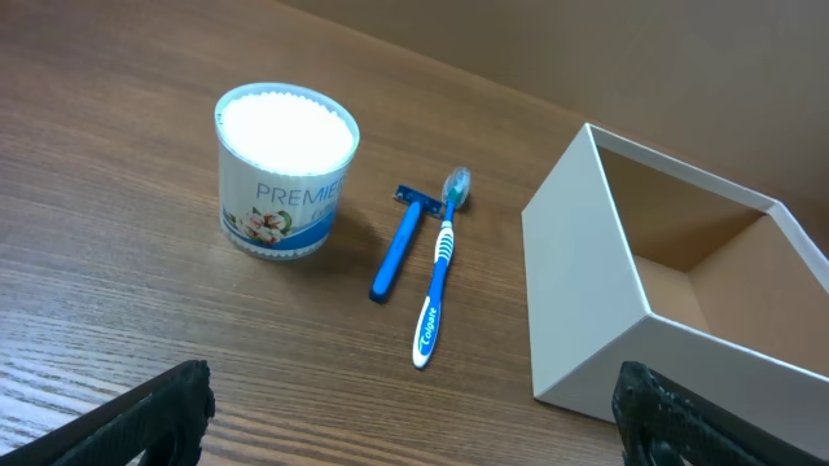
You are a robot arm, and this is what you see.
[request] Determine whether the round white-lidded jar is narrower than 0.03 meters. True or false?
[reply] false
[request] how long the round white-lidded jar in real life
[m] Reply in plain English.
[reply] My estimate is 0.109 meters.
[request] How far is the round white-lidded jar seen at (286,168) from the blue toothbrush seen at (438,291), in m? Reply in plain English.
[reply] About 0.129 meters.
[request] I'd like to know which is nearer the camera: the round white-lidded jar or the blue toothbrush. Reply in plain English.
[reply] Closer: the round white-lidded jar
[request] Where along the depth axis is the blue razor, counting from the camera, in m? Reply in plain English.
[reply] The camera is 0.304 meters from the blue razor.
